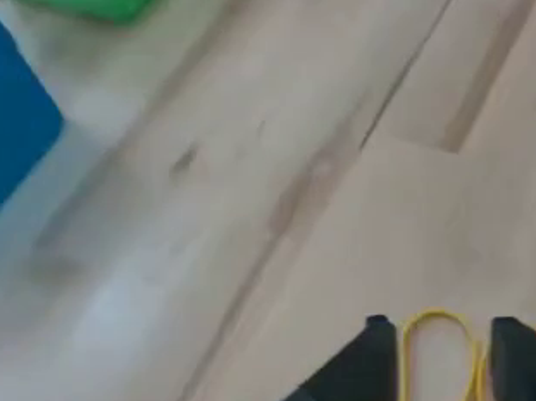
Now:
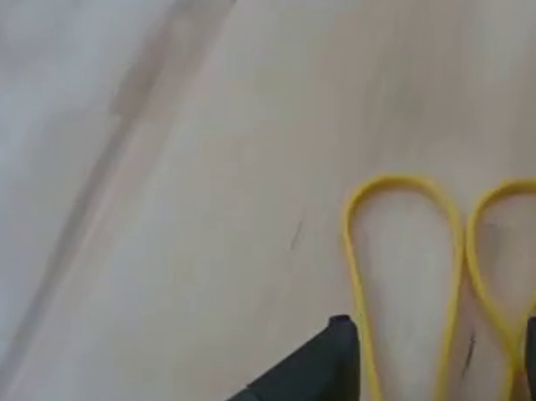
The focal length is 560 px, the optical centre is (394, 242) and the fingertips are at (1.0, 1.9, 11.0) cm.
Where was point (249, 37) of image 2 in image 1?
[364, 184]
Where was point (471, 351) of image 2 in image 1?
out of view
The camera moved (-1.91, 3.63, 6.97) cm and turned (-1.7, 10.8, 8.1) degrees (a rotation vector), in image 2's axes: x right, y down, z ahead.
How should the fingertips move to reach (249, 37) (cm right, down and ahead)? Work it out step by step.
Same point in image 1: (364, 184)
Lens distortion: small
Corrected for the turn = (364, 184) rotated by (1.7, -10.8, -8.1) degrees = (246, 178)
Parallax in y = 178 − 37 = 141 px
Pixels from centre = 178 − 242 = -64 px
Depth = (focal length × move down − pixels from centre × move ahead) / parallax = (560 × 3.63 − (-64) × 6.97) / 141 = (2032.8 − (-446.08)) / 141 = 2478.88 / 141 = 17.6 cm
Right of the camera = (x − centre x) × depth / focal length = (249 − 394) × 17.6 / 560 = -4.6 cm
Down from the camera = (y − centre y) × depth / focal length = (37 − 242) × 17.6 / 560 = -6.4 cm
Offset = (right, down, depth) − fingertips = (-4.6, -6.4, 17.6) − (1.0, 1.9, 11.0) = (-5.6, -8.3, 6.6) cm
If I closed now, would that point be between the fingertips? no
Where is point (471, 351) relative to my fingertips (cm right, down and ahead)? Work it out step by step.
Same point in image 1: out of view, so can't triangulate
Estimated depth ≈ 12.3 cm
Right of the camera = (x − centre x) × depth / focal length = (471 − 394) × 12.3 / 560 = 1.7 cm
Down from the camera = (y − centre y) × depth / focal length = (351 − 242) × 12.3 / 560 = 2.4 cm
Offset = (right, down, depth) − fingertips = (1.7, 2.4, 12.3) − (1.0, 1.9, 11.0) = (0.7, 0.5, 1.3) cm
If I closed now, would that point be between the fingertips? maybe
